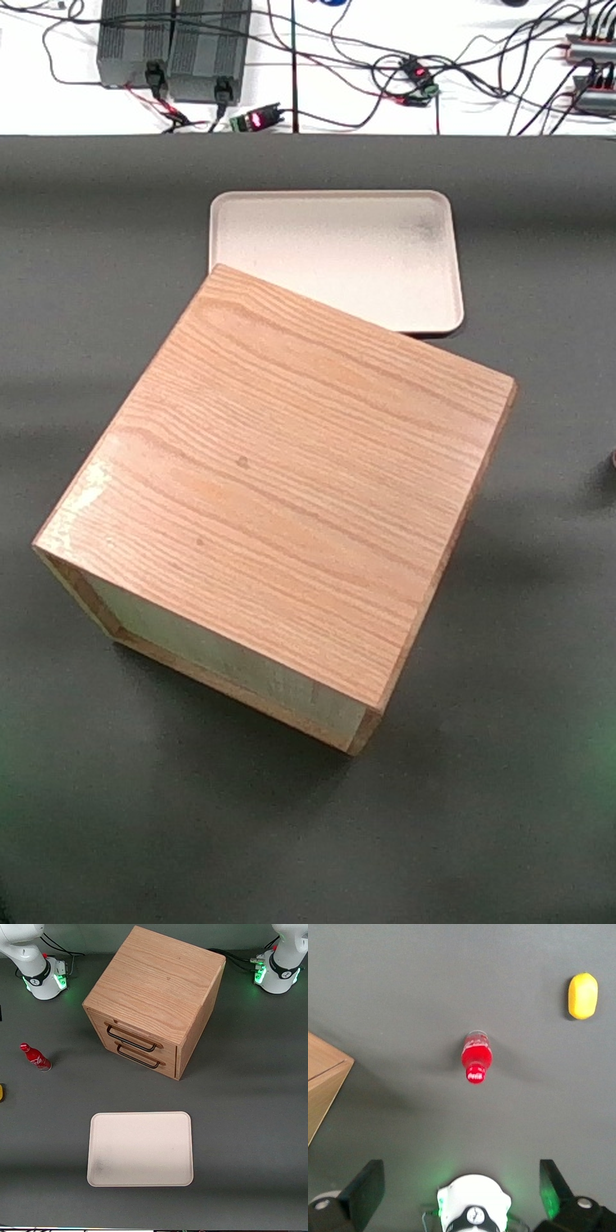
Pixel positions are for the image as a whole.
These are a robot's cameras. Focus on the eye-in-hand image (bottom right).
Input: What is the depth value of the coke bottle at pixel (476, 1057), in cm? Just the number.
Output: 40.6
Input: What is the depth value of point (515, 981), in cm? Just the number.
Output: 49.1
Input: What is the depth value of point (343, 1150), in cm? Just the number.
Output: 65.3
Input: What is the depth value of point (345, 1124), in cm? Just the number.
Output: 62.7
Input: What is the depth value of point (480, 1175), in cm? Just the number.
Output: 65.1
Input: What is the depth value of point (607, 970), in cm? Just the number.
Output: 47.3
